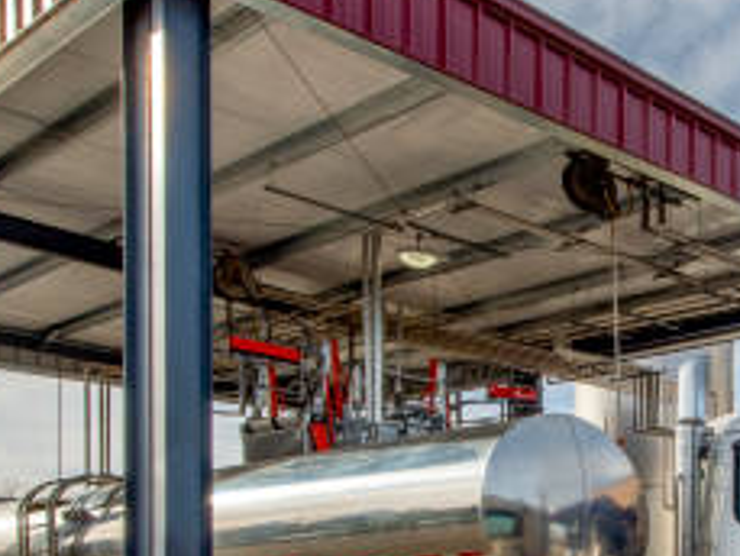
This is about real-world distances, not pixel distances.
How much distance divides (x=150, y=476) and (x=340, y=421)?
5.88 metres

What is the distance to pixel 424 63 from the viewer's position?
11.0 meters

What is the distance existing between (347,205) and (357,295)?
3884mm

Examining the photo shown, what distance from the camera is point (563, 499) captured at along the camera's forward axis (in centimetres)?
1011

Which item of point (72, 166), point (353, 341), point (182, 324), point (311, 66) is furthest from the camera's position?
point (353, 341)

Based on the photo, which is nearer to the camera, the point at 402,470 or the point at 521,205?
the point at 402,470

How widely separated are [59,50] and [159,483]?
14.4 feet

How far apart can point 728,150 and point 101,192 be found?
285 inches

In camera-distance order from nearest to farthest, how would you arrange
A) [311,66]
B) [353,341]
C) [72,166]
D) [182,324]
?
[182,324], [311,66], [72,166], [353,341]

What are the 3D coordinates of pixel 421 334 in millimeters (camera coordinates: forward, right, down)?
(20272, 832, 898)

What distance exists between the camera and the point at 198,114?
964cm

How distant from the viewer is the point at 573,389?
3030 cm

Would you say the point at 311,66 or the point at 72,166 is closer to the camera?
the point at 311,66

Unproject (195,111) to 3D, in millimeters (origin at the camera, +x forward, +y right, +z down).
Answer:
(9636, -1253, -1205)

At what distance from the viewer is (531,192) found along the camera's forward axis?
14.9 m

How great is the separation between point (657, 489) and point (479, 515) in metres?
1.46

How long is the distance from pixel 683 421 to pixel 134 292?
4.09 meters

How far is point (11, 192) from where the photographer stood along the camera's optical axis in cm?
1554

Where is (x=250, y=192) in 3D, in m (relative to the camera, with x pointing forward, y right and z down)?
(15.32, -1.37, -0.99)

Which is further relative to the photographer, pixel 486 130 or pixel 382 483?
pixel 486 130

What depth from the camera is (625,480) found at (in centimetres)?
1070

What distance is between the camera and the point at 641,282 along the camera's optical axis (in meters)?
18.4

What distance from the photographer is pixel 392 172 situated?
570 inches
